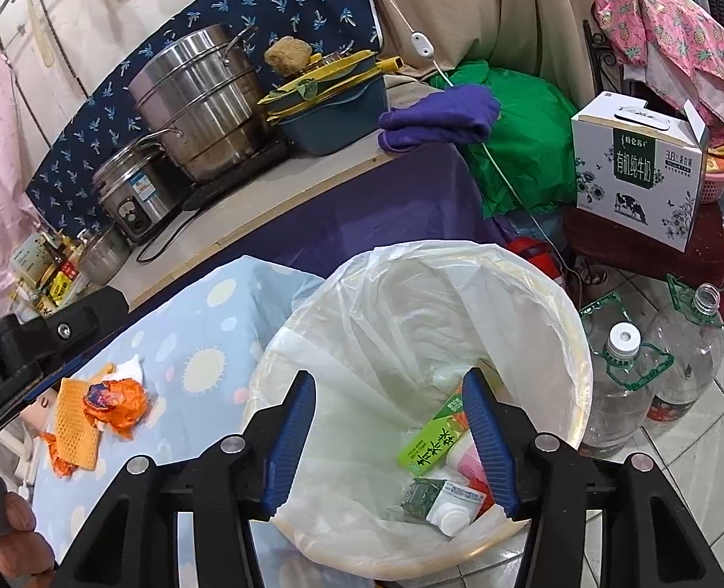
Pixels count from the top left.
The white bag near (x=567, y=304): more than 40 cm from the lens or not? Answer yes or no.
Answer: No
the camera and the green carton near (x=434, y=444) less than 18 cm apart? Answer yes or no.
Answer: No
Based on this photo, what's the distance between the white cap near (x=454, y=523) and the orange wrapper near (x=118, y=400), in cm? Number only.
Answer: 38.6
